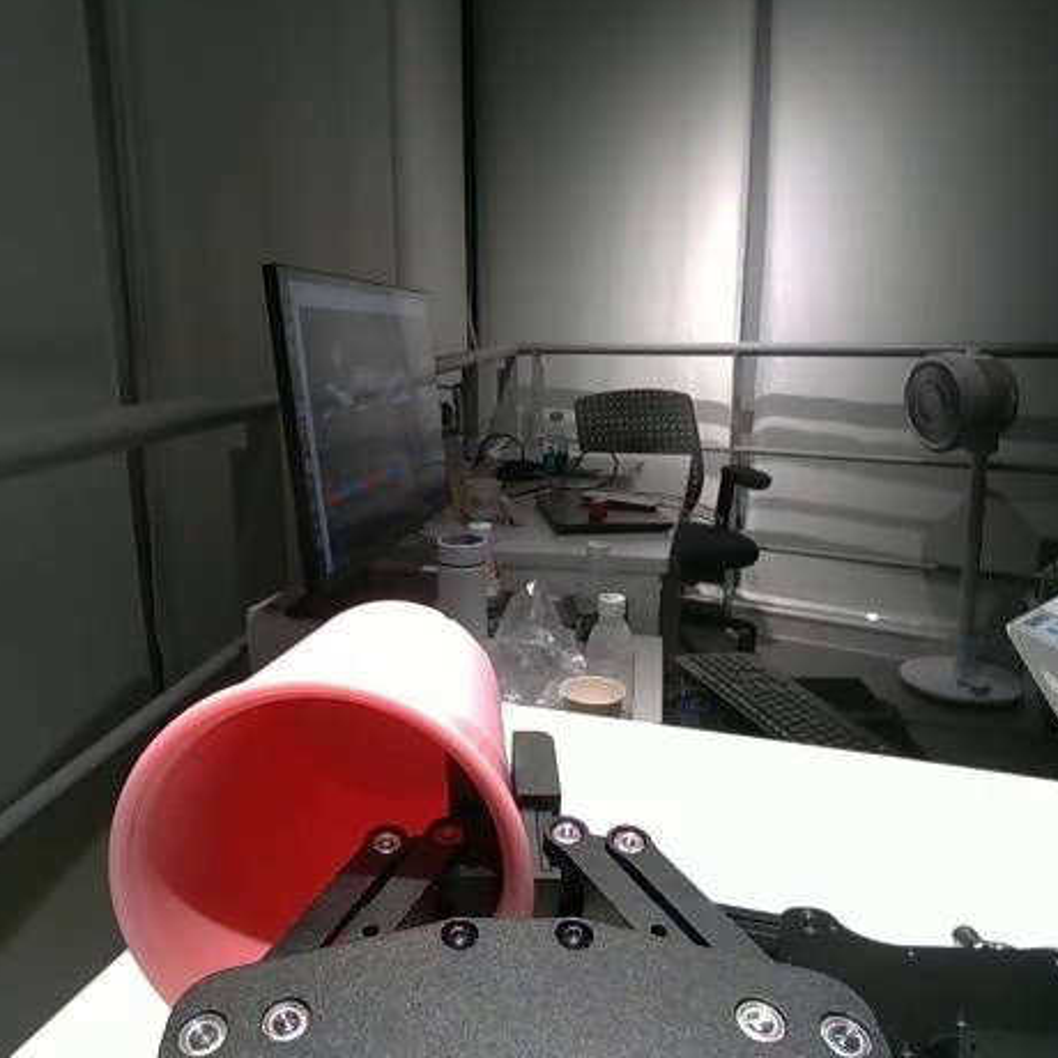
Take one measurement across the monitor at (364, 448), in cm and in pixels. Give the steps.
Physical size ≈ 35.9 cm
Endpoints: (344, 279), (376, 548)
Size in pixels = √((376 − 344)² + (548 − 279)²) = 271 px
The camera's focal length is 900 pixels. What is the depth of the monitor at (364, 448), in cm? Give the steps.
Distance from the camera = focal length × physical size ÷ size in pixels = 900 × 35.9 ÷ 271 = 119.2 cm
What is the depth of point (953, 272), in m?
2.715
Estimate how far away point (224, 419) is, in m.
1.184
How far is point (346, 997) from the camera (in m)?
0.095
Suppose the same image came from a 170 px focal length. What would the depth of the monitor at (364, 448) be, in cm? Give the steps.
Distance from the camera = focal length × physical size ÷ size in pixels = 170 × 35.9 ÷ 271 = 22.5 cm
